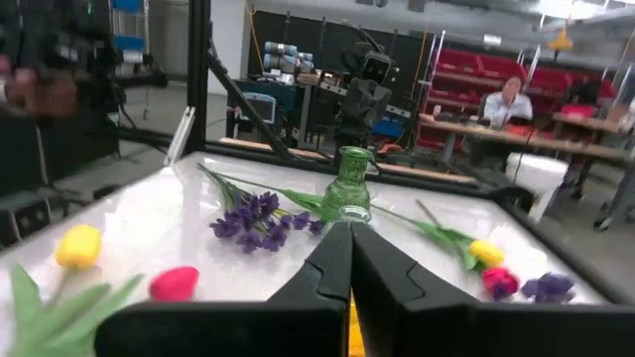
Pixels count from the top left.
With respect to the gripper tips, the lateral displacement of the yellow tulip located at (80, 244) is 0.25m to the left.
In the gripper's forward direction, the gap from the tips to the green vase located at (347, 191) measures 0.32m.
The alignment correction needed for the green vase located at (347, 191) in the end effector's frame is 0.03m to the right and 0.12m down.
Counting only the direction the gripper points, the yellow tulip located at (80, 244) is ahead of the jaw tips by 0.18m.
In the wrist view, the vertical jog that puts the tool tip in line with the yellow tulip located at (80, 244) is 0.12m down.
